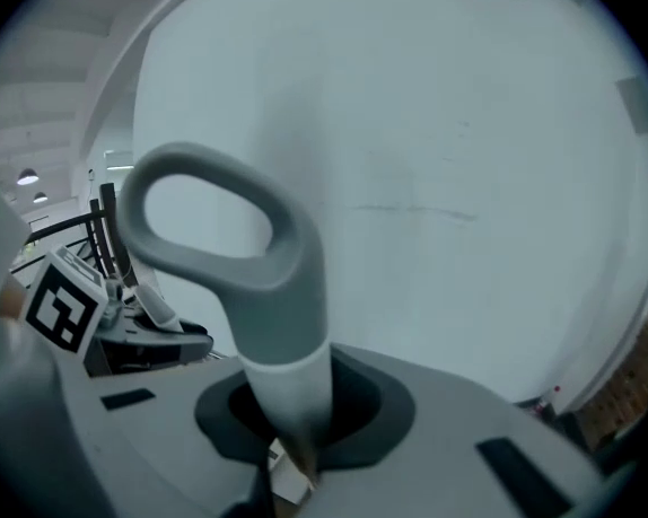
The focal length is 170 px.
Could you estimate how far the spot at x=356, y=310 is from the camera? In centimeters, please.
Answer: 45.8 cm
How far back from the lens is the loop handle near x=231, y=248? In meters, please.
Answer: 0.498 m
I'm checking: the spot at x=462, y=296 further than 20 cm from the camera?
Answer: yes
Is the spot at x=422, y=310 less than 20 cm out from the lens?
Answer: no
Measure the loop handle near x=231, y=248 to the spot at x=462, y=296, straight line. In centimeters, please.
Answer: 67.0 cm
